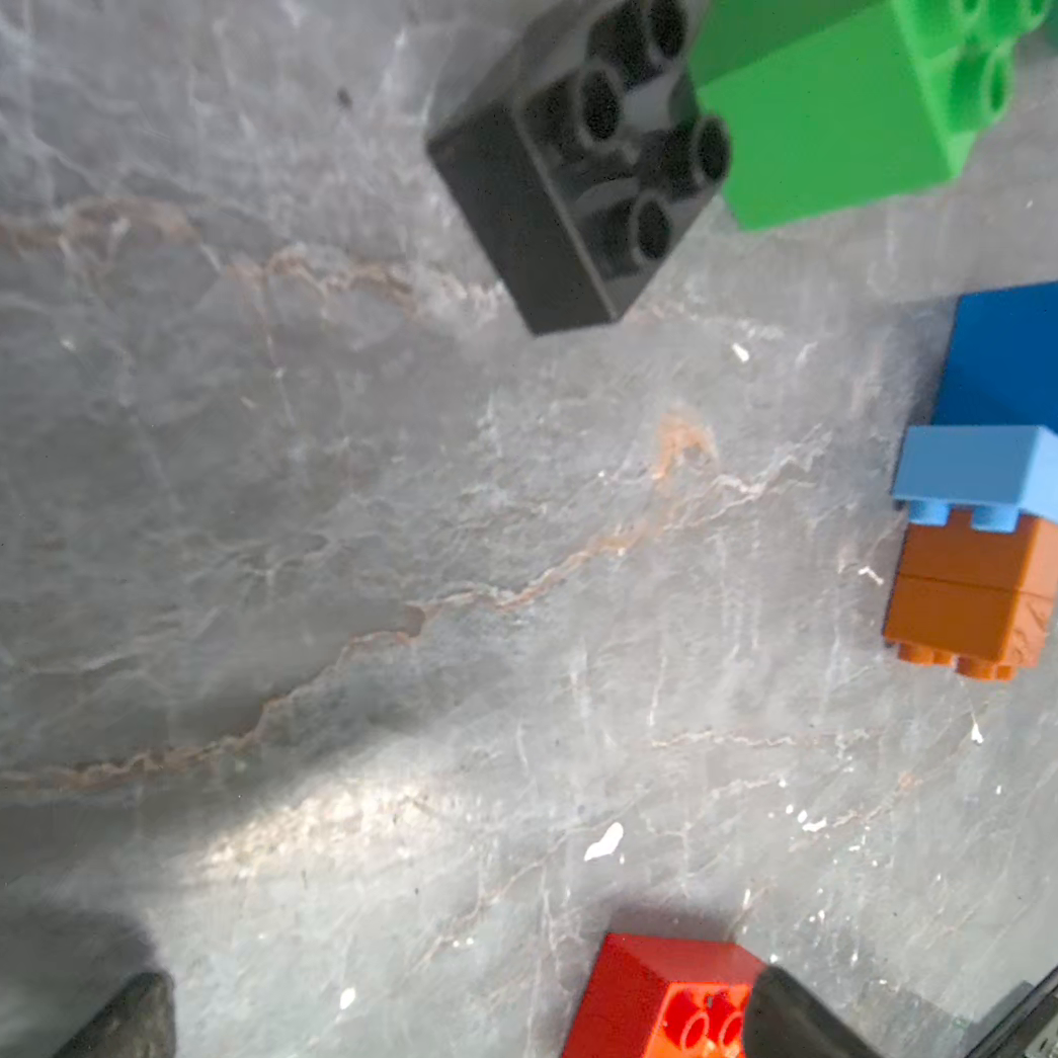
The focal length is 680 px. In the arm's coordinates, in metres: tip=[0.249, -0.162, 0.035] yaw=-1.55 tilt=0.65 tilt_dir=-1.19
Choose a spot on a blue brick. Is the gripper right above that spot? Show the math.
Blue brick: pixel (1004, 470)
Where the gripper would land: (361, 893)
Gap right in the picture ≈ 0.173 m
Gap up in the picture ≈ 0.062 m
Picture right, in the arm's axes = (cos(yaw), sin(yaw)) = (cos(-1.55), sin(-1.55)) = (0.021, -1.000)
Picture up, in the arm's axes = (-sin(yaw), cos(yaw)) = (1.000, 0.021)
Move = gap right · picture right + gap up · picture up = 0.173 · (0.021, -1.000) + 0.062 · (1.000, 0.021) = (0.066, -0.172) m
New position = tip + move = (0.249, -0.162) + (0.066, -0.172) = (0.315, -0.334) m
Length of the move = √(0.066² + (-0.172)²) = 0.184 m
Lined up (within 0.02 m)? 0.184 ≥ 0.02, so no
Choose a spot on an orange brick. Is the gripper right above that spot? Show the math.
Orange brick: pixel (951, 554)
Where the gripper would land: (361, 893)
Gap right in the picture ≈ 0.185 m
Gap up in the picture ≈ 0.039 m
Picture right, in the arm's axes = (cos(yaw), sin(yaw)) = (cos(-1.55), sin(-1.55)) = (0.021, -1.000)
Picture up, in the arm's axes = (-sin(yaw), cos(yaw)) = (1.000, 0.021)
Move = gap right · picture right + gap up · picture up = 0.185 · (0.021, -1.000) + 0.039 · (1.000, 0.021) = (0.043, -0.184) m
New position = tip + move = (0.249, -0.162) + (0.043, -0.184) = (0.292, -0.346) m
Length of the move = √(0.043² + (-0.184)²) = 0.189 m
Lined up (within 0.02 m)? 0.189 ≥ 0.02, so no
